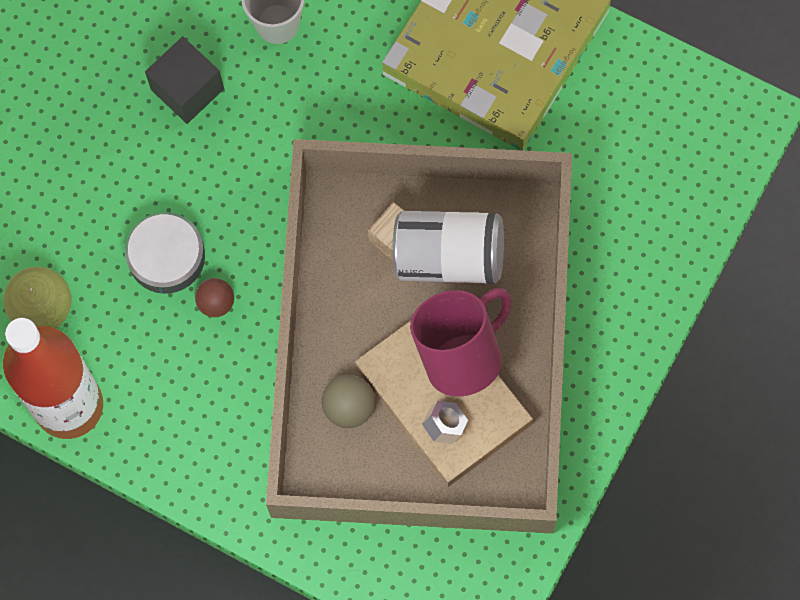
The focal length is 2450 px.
Q: Estimate the distance that separates the can at (165,252) and the block at (184,80). Use meters. Just the number.
A: 0.19
Q: Is the can at (165,252) more distant from the camera than 4 m? Write 1 for yes and 0 for no.
A: 0
Q: What distance is there between pixel (420,238) and pixel (318,436) in meters? Just the number.
A: 0.25
